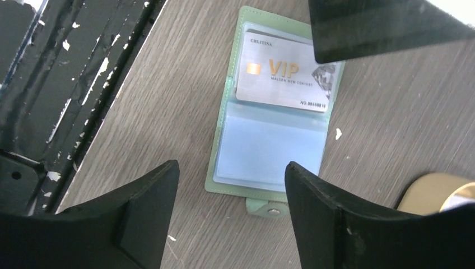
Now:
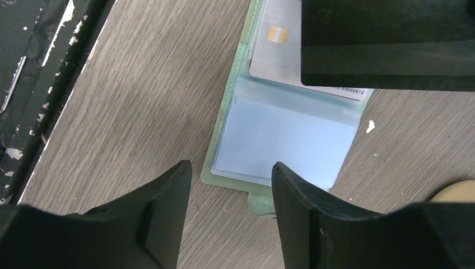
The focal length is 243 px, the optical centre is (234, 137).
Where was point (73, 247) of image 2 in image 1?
on the gripper
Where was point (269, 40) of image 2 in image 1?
[248, 73]
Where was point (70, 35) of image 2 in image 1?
[104, 81]
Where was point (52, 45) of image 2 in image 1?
[91, 89]
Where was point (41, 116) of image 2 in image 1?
[77, 143]
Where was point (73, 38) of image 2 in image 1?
[106, 83]
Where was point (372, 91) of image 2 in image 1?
[333, 104]
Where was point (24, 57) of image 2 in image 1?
[70, 99]
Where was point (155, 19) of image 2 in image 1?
[165, 65]
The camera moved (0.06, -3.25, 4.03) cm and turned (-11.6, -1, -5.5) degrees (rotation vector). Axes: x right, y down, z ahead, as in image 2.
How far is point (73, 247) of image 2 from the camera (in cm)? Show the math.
In image 1: it moves with the camera, so can't triangulate
Depth by eye ≈ 4.7 cm
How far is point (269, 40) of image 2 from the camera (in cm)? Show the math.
In image 1: (248, 73)
Lens distortion: small
Corrected for the turn = (248, 73) rotated by (11.6, 1, 5.5) degrees = (263, 19)
Shift in y = 19 - 40 = -21 px
Pixels from centre = 19 - 137 = -118 px
Depth = (focal length · move down - pixels from centre · move ahead) / shift = (243 · (-3.25) - (-118) · 4.03) / (-21) = (-789.75 - (-475.54)) / (-21) = -314.21 / (-21) = 15.0 cm
